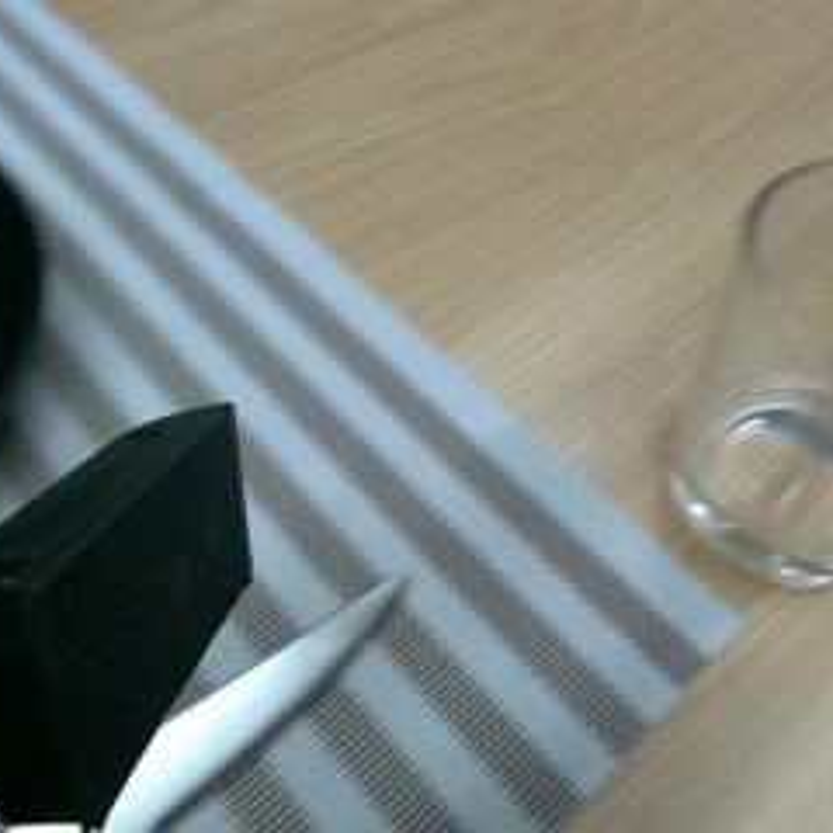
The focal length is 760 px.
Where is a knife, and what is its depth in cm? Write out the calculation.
Location: (206, 744)
Endpoints: (236, 679), (275, 732)
Span in the image = sqrt((275 - 236)^2 + (732 - 679)^2) = 66 px
Physical span: about 1.5 cm
Distance = focal length * physical span / span in the image = 760 * 1.5 / 66 = 17.3 cm
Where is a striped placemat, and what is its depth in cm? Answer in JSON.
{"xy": [557, 633], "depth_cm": 18.7}
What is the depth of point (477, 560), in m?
0.196
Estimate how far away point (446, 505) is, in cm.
20.5
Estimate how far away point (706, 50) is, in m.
0.360
